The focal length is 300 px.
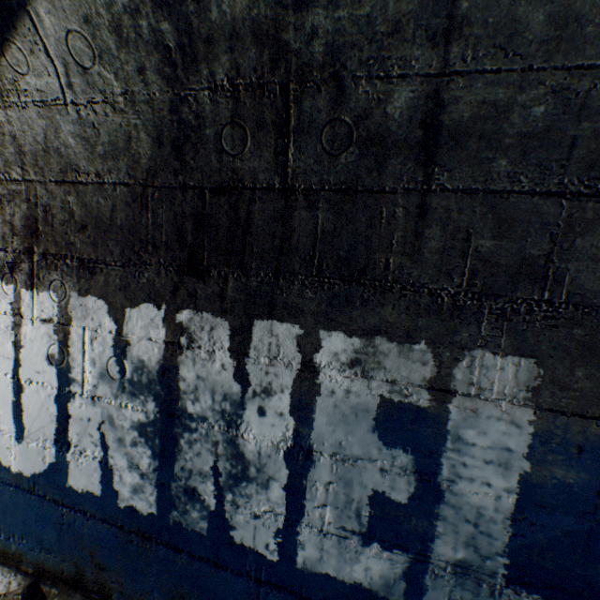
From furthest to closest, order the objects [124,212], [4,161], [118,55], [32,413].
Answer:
1. [32,413]
2. [4,161]
3. [124,212]
4. [118,55]

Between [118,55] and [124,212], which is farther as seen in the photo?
[124,212]

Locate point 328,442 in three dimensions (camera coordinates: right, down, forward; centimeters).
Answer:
(11, 56, 117)

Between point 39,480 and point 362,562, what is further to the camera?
point 39,480

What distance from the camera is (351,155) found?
1.03 meters

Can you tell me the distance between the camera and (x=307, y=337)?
3.82ft

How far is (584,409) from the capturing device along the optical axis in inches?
37.3

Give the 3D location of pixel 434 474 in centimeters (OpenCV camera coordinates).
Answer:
(48, 63, 108)

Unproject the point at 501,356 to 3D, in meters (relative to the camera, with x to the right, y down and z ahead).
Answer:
(0.67, 0.19, 1.00)

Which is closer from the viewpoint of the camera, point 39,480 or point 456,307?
point 456,307

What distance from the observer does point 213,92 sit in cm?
108

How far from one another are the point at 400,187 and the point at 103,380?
1554 mm

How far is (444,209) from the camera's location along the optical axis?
99cm

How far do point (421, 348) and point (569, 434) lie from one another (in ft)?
1.70

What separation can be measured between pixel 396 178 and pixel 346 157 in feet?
0.61

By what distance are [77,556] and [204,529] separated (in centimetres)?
84

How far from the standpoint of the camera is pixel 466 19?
2.68 ft

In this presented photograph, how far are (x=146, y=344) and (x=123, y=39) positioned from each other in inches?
45.9

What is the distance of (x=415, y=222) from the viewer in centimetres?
102

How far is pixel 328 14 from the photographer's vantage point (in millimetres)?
882

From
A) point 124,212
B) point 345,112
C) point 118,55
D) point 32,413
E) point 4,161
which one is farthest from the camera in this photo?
point 32,413

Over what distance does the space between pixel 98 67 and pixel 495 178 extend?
149 centimetres

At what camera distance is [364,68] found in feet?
3.05
